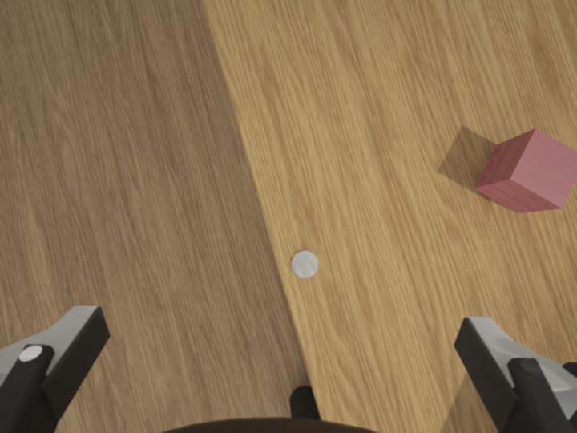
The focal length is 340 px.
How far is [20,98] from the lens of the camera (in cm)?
105.1

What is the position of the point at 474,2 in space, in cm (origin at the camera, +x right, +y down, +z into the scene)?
(18.0, -20.7, 32.7)

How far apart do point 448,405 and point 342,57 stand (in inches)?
12.96

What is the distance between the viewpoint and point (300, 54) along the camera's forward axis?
31.5cm

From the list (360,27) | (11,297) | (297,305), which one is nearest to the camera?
(297,305)

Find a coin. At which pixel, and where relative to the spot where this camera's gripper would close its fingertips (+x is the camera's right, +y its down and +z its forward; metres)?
[304, 264], offset (0.016, 0.009, 0.197)

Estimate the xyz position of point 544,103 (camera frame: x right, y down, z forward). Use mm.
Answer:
(245, -108, 324)

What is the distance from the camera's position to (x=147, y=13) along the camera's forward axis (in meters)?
1.089

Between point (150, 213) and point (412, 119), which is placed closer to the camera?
point (412, 119)

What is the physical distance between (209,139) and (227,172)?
0.397 feet

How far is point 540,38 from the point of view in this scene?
32.8 cm

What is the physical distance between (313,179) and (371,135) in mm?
68

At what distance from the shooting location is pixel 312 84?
314 mm

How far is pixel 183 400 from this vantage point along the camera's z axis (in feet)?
3.317

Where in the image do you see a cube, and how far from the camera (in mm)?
(530, 172), 268 mm

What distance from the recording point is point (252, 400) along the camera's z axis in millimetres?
1020

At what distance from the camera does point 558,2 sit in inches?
13.06

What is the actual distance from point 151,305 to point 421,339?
913 millimetres

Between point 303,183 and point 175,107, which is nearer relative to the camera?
point 303,183
